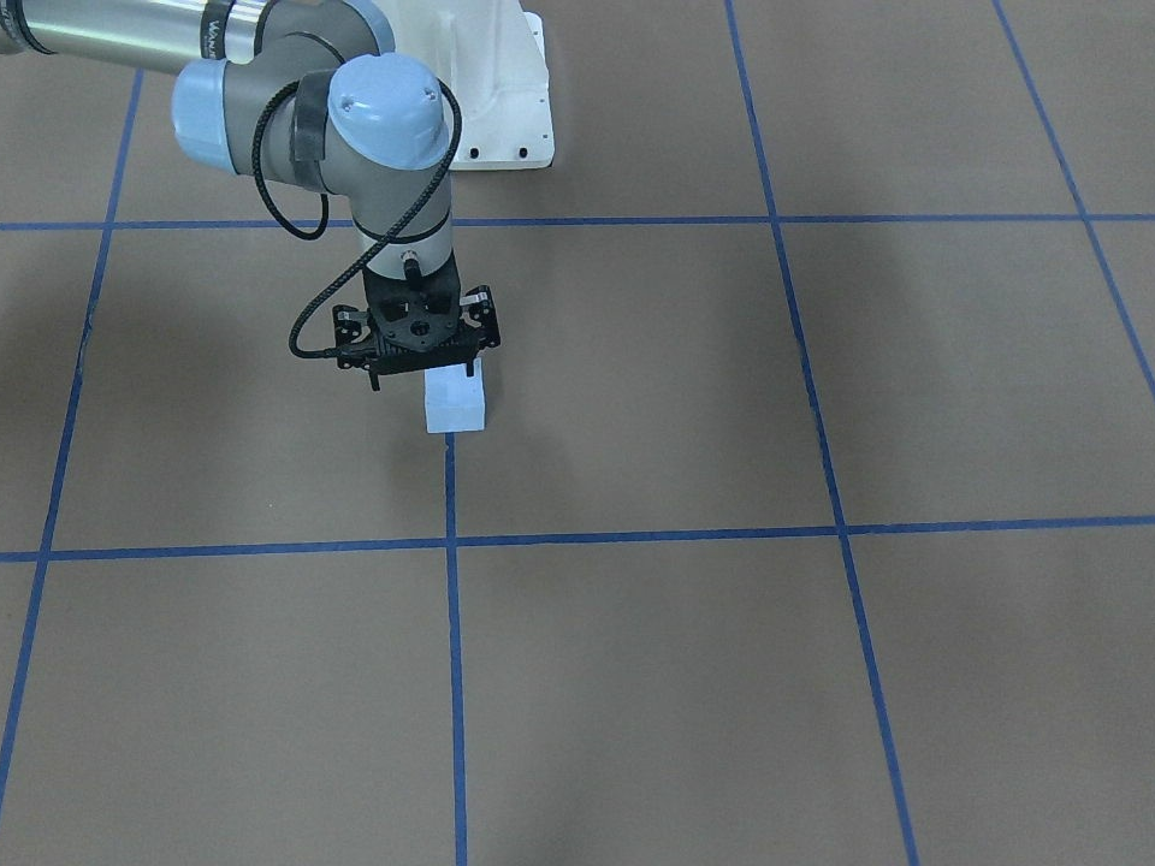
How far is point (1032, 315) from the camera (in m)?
0.982
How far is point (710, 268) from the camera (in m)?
0.989
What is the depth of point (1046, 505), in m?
0.882
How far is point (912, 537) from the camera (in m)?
0.857
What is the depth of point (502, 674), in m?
0.781
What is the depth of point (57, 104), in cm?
104.2
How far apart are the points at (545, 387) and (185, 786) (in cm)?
51.8
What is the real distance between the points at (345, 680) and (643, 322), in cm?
50.7
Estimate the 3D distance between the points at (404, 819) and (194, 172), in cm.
77.3
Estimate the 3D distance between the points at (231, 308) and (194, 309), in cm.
4.1
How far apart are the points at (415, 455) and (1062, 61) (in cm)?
107.6
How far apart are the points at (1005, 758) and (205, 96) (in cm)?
88.1
